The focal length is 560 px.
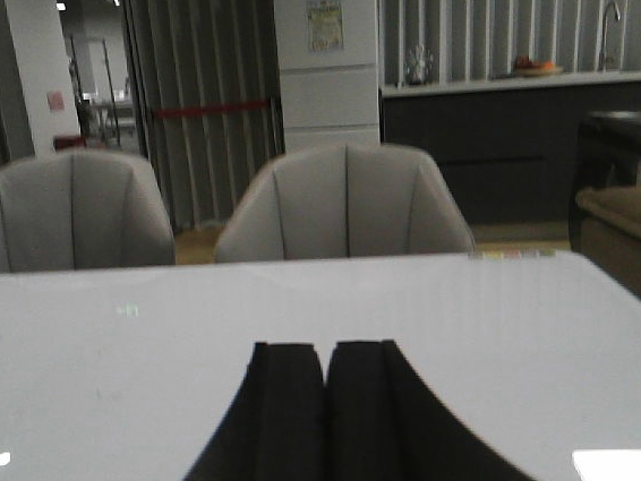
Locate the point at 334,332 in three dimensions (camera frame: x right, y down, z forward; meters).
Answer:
(0.017, 0.110, 0.671)

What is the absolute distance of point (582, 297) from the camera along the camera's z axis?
729 millimetres

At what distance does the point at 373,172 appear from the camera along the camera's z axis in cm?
108.3

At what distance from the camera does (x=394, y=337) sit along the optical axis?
0.650 meters

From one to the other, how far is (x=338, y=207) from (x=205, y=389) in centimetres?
60.1

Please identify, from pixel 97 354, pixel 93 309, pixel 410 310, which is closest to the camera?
pixel 97 354

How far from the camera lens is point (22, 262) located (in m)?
1.210

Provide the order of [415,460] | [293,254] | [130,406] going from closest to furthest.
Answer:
[415,460] < [130,406] < [293,254]

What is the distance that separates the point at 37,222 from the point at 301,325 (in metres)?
0.804

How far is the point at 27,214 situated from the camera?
1.212m

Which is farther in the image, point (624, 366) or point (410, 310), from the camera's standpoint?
point (410, 310)

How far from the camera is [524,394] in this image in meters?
0.526

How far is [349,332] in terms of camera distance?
2.198 ft

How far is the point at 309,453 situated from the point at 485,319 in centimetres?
63.4

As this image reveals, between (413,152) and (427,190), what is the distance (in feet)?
0.339

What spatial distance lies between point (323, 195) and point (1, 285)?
1.899 feet

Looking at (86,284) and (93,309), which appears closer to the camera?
(93,309)

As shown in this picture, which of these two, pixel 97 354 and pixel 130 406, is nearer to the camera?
pixel 130 406

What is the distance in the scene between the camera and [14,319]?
30.25 inches

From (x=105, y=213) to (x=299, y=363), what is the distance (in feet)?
3.950

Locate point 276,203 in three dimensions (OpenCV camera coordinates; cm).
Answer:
(-8.6, -7.3, 109.1)

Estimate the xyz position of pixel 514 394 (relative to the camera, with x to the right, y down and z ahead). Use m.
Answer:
(0.181, 0.144, 0.527)

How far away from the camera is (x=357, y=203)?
3.585 feet
